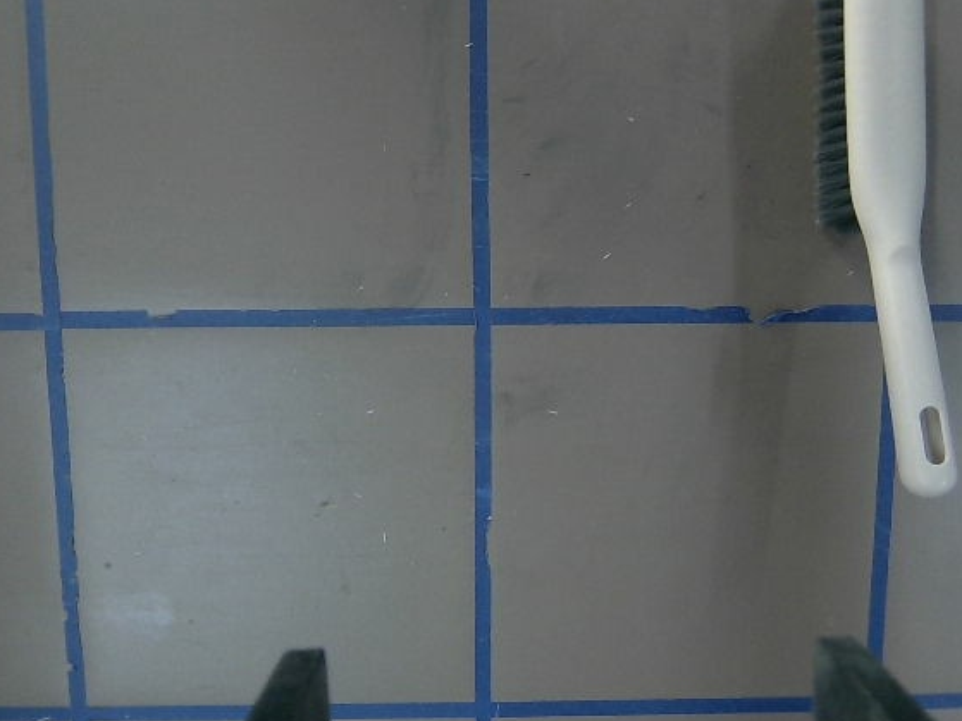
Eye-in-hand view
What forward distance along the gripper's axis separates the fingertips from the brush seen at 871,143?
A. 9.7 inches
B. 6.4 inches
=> A. 9.7 inches
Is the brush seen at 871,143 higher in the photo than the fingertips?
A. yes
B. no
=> A. yes
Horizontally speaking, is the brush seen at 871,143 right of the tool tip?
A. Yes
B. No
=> A. Yes
